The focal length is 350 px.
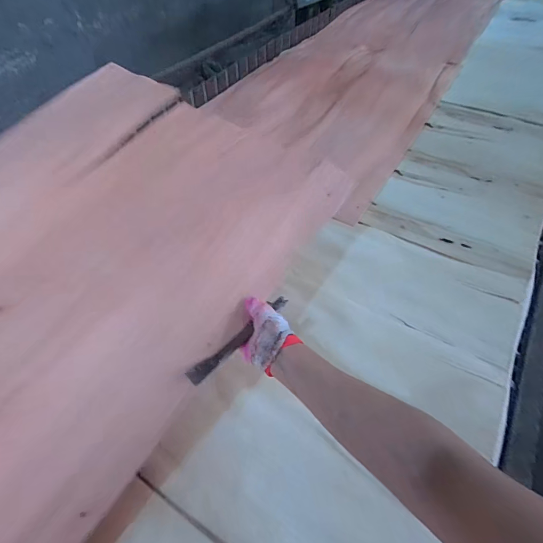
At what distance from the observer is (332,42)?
1.861 meters

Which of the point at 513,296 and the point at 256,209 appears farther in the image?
the point at 513,296

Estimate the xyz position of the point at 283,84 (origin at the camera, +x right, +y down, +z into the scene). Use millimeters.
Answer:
(52, -811, 1502)

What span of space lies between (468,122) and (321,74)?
0.659 metres

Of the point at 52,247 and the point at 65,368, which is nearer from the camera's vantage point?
the point at 65,368

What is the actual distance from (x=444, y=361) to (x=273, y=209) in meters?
0.472

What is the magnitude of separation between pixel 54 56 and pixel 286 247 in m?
2.344

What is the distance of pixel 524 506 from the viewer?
26.2 centimetres

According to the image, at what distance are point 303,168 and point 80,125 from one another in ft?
1.861

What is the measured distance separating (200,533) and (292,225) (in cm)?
55.7

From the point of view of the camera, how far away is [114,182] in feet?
2.503

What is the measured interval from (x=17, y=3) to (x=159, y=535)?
2627 millimetres

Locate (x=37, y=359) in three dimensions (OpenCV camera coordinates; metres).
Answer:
(-0.390, 0.147, 0.578)

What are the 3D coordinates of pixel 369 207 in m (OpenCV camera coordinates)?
(0.297, -0.195, 1.054)

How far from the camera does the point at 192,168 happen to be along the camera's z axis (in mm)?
785

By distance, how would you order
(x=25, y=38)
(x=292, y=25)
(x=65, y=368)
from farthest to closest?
(x=25, y=38) > (x=292, y=25) > (x=65, y=368)

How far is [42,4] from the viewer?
77.49 inches

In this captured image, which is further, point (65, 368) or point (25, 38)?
point (25, 38)

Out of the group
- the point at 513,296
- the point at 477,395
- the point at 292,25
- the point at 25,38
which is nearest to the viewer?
the point at 477,395

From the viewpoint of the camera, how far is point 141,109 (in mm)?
883

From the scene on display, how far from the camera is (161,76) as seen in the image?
1.383 metres

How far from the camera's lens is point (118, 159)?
0.809 metres

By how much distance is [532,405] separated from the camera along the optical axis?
2.303 feet
